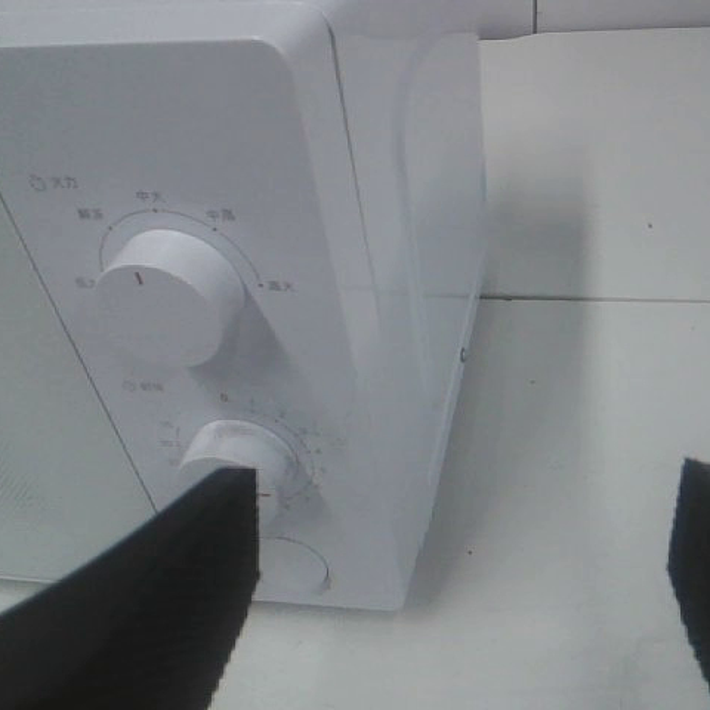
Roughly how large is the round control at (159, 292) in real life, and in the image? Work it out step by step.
True size ~ 3.6 cm
Edge pixels: (110, 265), (228, 331)
Size in the image = sqrt((228 - 110)**2 + (331 - 265)**2) = 135 px
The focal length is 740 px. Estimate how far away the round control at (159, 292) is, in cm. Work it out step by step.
Distance from the camera = focal length * true size / size in the image = 740 * 3.6 / 135 = 19.7 cm
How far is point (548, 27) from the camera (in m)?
0.986
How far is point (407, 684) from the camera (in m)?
0.311
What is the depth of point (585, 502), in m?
0.382
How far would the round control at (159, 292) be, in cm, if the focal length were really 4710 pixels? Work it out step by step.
Distance from the camera = focal length * true size / size in the image = 4710 * 3.6 / 135 = 125.6 cm
